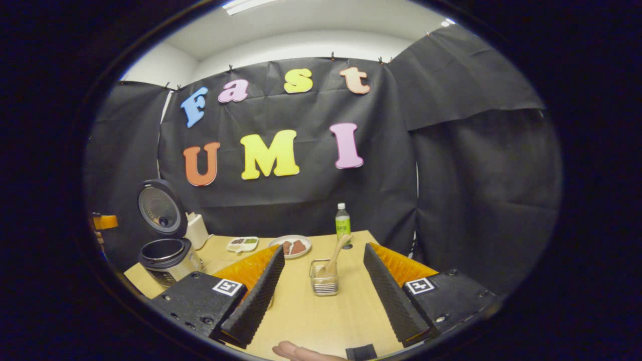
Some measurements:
<question>Measure the spot at column 409, row 288 to the spot at column 216, row 131, straight line. Use meters.</question>
<answer>1.196 metres</answer>
<question>I need to know which of the spot at column 216, row 131 and the spot at column 409, row 288 is farther from the camera.</question>
<answer>The spot at column 216, row 131</answer>
<question>Compare the depth of the spot at column 210, row 149 and the spot at column 445, row 145; which is closer to the camera?</question>
<answer>The spot at column 445, row 145</answer>
<question>The spot at column 210, row 149 and the spot at column 232, row 191: distance (meters)?</question>
<answer>0.366 metres</answer>
<question>I'd like the distance from the camera to the spot at column 232, row 191. Use meters.</question>
<answer>0.895 metres</answer>
<question>Is it more than 2 metres from the camera to the spot at column 364, row 107? Answer yes or no.</question>
<answer>No</answer>
<question>What's the distance to the spot at column 278, row 239 from the camera position (meters)?</question>
<answer>0.747 metres</answer>
